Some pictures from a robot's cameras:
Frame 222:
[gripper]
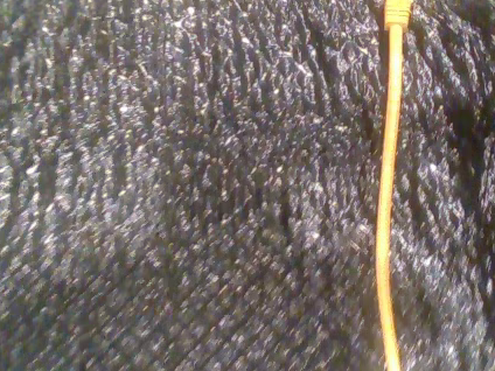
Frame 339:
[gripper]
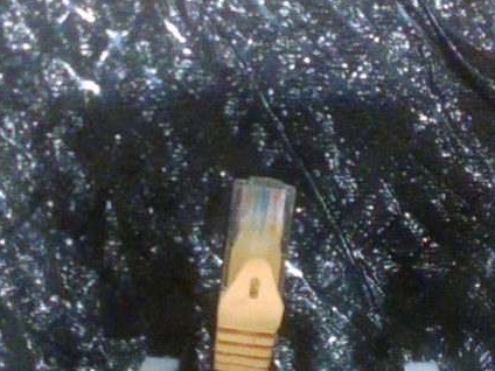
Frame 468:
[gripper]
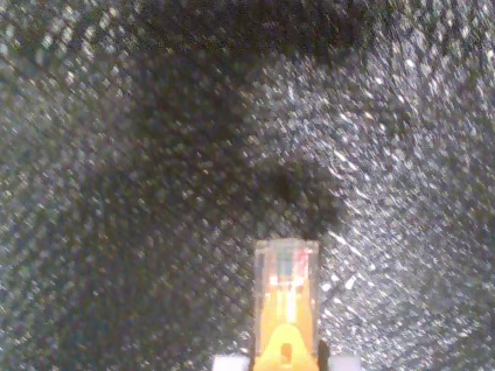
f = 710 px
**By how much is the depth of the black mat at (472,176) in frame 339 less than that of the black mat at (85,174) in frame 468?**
10.0 in

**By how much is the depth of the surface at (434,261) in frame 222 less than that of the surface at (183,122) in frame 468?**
2.3 in

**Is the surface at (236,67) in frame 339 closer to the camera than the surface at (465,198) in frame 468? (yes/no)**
yes

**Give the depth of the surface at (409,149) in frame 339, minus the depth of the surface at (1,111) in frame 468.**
-10.1 in

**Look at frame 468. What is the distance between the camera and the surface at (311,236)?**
15.3 in

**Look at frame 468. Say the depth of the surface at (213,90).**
15.3 in

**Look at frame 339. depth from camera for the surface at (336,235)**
5.4 in

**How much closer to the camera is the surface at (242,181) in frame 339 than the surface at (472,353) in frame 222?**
7.6 in

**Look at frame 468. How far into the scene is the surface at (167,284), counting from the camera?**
15.4 in

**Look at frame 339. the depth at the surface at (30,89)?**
5.1 in

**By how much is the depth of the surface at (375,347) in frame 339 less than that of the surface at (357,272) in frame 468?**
9.6 in

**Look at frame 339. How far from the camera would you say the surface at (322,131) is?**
5.3 in

